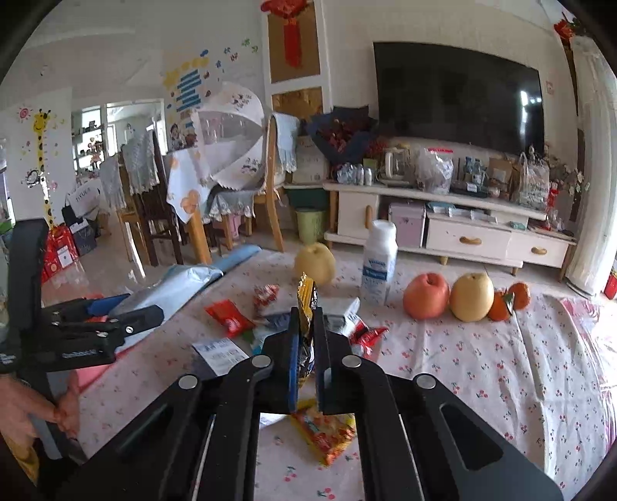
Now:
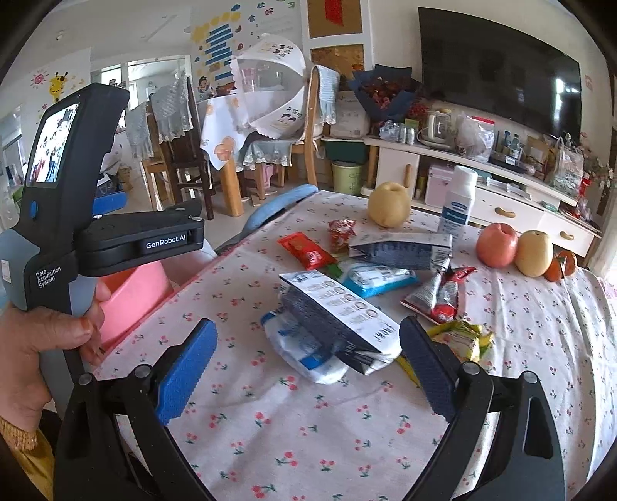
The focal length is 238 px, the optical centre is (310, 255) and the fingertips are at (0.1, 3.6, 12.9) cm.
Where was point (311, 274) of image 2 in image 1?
[220, 343]
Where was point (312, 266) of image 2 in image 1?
[231, 333]
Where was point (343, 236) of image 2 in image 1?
[263, 303]
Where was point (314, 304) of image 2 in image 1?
[209, 371]
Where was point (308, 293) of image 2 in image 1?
[209, 362]
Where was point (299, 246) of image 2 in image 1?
[221, 314]
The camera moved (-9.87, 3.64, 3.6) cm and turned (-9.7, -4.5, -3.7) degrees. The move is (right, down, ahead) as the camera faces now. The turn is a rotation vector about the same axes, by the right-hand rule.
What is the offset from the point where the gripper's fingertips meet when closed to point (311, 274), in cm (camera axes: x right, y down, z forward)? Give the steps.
Same point in image 1: (220, 343)
Lens distortion: too large to triangulate
Depth ≈ 26.0 cm
Right of the camera = (x - centre x) × depth / focal length = (311 - 310) × 26.0 / 238 = 0.1 cm
Down from the camera = (y - centre y) × depth / focal length = (274 - 255) × 26.0 / 238 = 2.1 cm
Offset = (right, down, depth) - fingertips = (0.1, 2.1, 26.0) - (0.1, 3.6, 12.9) = (0.0, -1.5, 13.1) cm
Between the fingers? no
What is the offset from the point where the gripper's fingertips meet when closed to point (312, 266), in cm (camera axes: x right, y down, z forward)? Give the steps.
Same point in image 1: (231, 333)
Lens distortion: too large to triangulate
Depth ≈ 31.2 cm
Right of the camera = (x - centre x) × depth / focal length = (312 - 310) × 31.2 / 238 = 0.3 cm
Down from the camera = (y - centre y) × depth / focal length = (266 - 255) × 31.2 / 238 = 1.4 cm
Offset = (right, down, depth) - fingertips = (0.3, 1.4, 31.2) - (0.1, 3.6, 12.9) = (0.2, -2.2, 18.3) cm
Between the fingers? no
